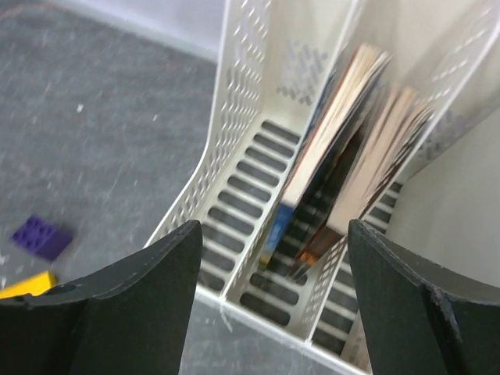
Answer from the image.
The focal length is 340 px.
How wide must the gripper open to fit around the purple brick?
1.2 inches
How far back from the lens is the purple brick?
13.1 inches
